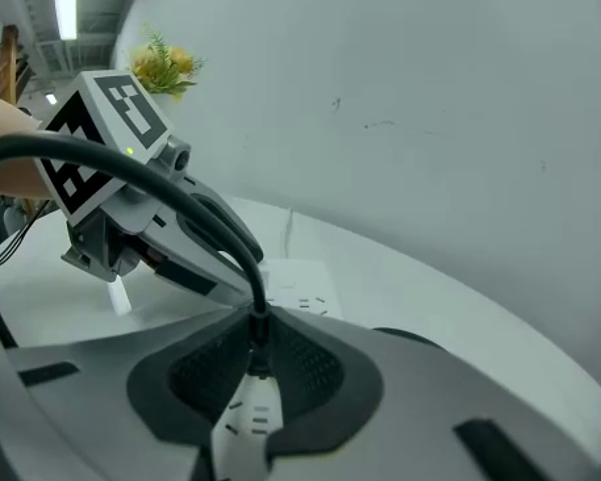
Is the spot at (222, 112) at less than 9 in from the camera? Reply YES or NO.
NO
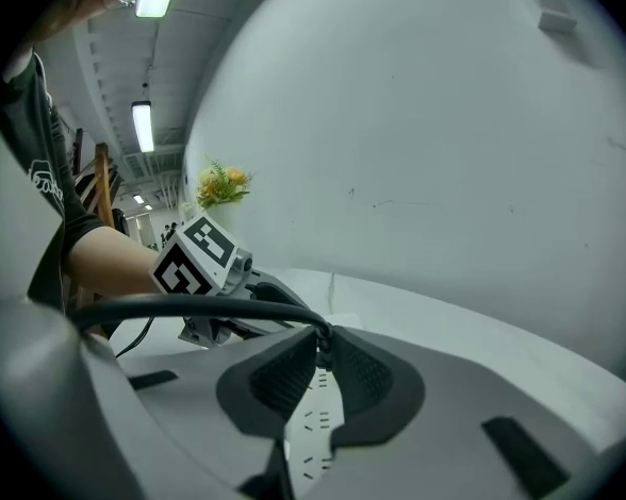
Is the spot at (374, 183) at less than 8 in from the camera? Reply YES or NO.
NO
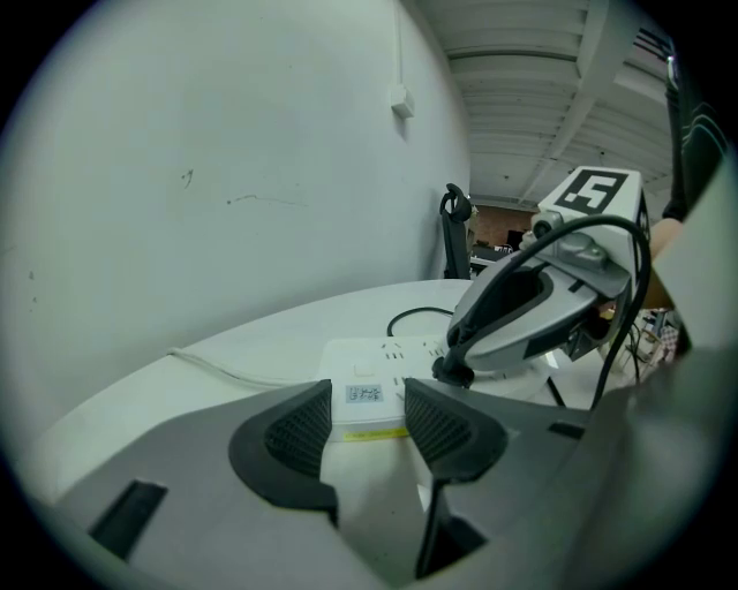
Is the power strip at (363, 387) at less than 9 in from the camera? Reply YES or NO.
YES
